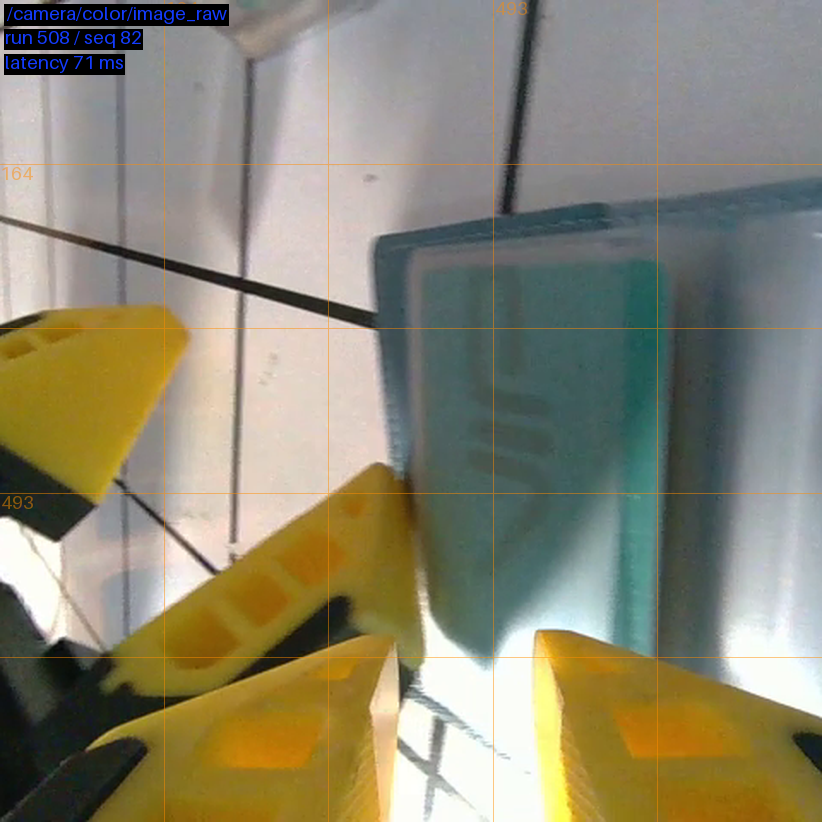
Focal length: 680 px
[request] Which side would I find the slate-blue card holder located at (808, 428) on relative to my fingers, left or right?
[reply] Relative to the end effector, the slate-blue card holder located at (808, 428) falls on the right.
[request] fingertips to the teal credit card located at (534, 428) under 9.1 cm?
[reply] yes
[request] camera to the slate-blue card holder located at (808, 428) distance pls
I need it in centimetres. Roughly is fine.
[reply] The slate-blue card holder located at (808, 428) lies at roughly 9 cm from the camera.
